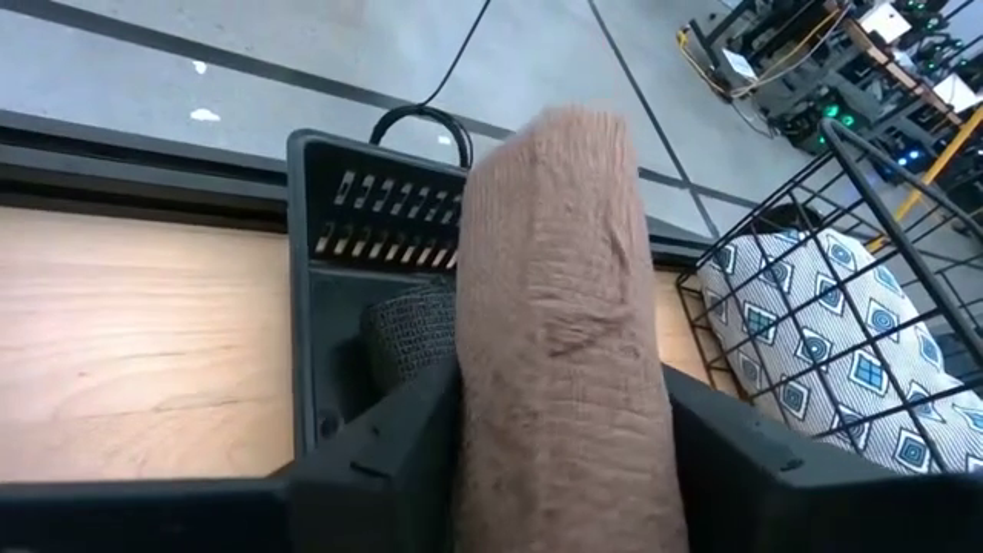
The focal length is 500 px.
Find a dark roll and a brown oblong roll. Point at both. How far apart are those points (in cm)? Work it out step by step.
Dark roll: at (409, 332), depth ~ 16.7 cm
Brown oblong roll: at (561, 307), depth ~ 8.0 cm
Gap in the image plane ~ 4.1 cm
Depth gap = 16.7 - 8.0 = 8.7 cm
Total distance = sqrt(gap in the image plane**2 + depth gap**2) = sqrt(4.1**2 + 8.7**2) = 9.6 cm
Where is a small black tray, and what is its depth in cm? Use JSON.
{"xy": [332, 354], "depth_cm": 17.0}
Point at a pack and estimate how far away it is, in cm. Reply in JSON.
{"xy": [831, 346], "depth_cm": 25.7}
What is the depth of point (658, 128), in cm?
270.7
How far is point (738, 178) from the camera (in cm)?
296.8
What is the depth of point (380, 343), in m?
0.167
